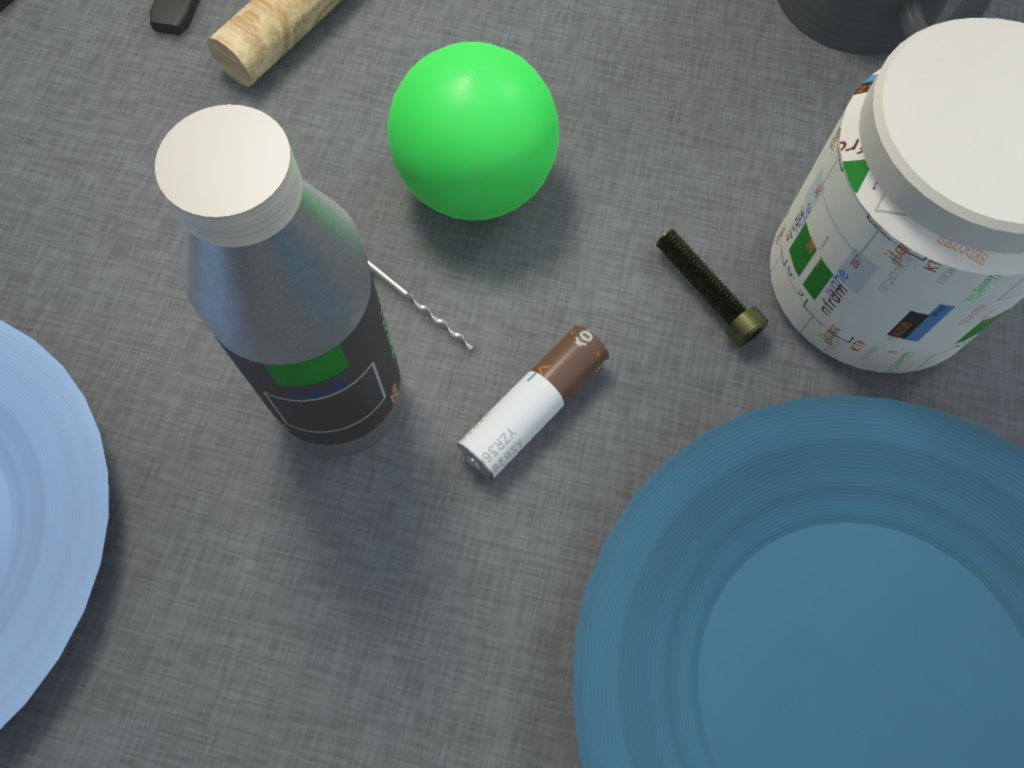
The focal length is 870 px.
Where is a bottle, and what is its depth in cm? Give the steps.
Location: (281, 280)
Edges: (211, 331), (355, 226)
Span in the image = sqrt((355 - 211)**2 + (331 - 226)**2) = 178 px
True span ~ 4.7 cm
Depth = focal length * true span / span in the image = 870 * 4.7 / 178 = 23.0 cm
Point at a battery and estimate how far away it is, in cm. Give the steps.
Location: (533, 401)
Edges: (471, 464), (597, 338)
Span in the image = sqrt((597 - 471)**2 + (464 - 338)**2) = 178 px
True span ~ 6.6 cm
Depth = focal length * true span / span in the image = 870 * 6.6 / 178 = 32.3 cm
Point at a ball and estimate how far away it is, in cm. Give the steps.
Location: (473, 131)
Edges: (473, 42), (473, 219)
Span in the image = 219 - 42 = 177 px
True span ~ 6.4 cm
Depth = focal length * true span / span in the image = 870 * 6.4 / 177 = 31.5 cm
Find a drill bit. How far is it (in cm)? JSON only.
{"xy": [418, 304], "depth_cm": 34.6}
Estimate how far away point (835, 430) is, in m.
0.32
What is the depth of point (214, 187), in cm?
19.1
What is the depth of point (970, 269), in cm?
26.1
